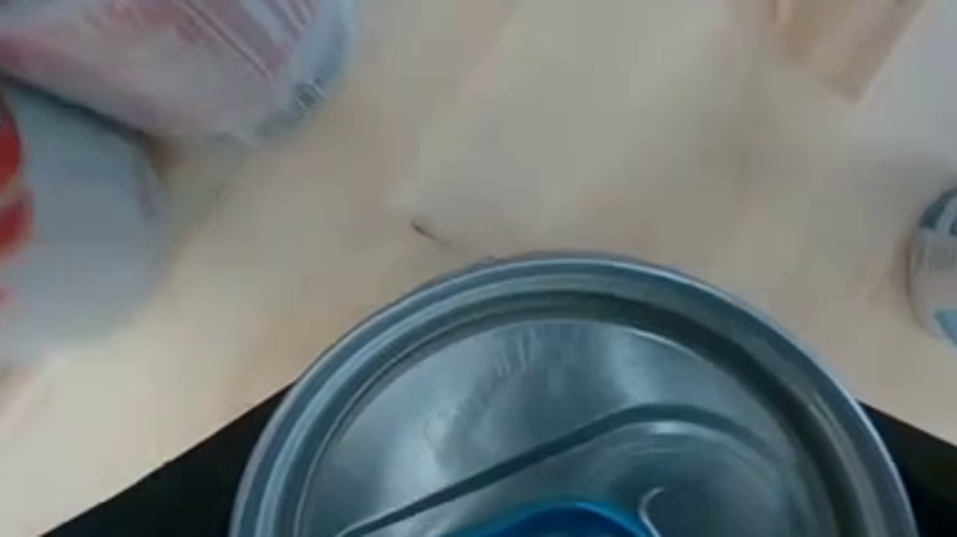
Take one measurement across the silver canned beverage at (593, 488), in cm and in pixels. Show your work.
Actual size: about 6.0 cm
Edges: (242, 488), (901, 488)
Apparent size = 901 - 242 = 659 px
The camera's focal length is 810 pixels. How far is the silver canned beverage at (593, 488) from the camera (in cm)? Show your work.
Distance from the camera = focal length * actual size / apparent size = 810 * 6.0 / 659 = 7.4 cm
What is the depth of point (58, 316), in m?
0.165
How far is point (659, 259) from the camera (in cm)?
20.6
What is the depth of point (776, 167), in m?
0.207
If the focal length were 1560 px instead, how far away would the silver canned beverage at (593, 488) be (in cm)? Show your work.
Distance from the camera = focal length * actual size / apparent size = 1560 * 6.0 / 659 = 14.2 cm
